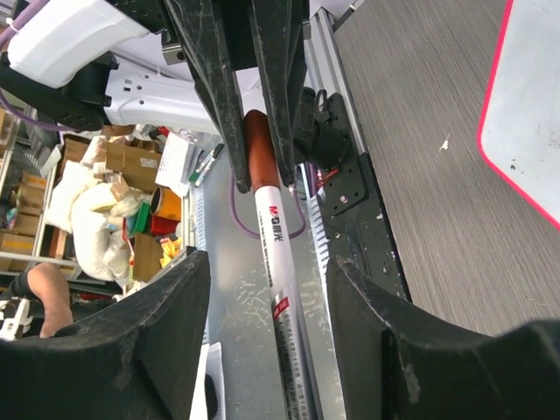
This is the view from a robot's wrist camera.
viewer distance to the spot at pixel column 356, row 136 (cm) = 56.3
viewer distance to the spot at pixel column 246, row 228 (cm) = 72.1
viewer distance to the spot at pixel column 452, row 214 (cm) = 42.0
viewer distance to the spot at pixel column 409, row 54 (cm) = 52.1
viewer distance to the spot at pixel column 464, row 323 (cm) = 38.4
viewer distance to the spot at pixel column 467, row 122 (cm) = 42.9
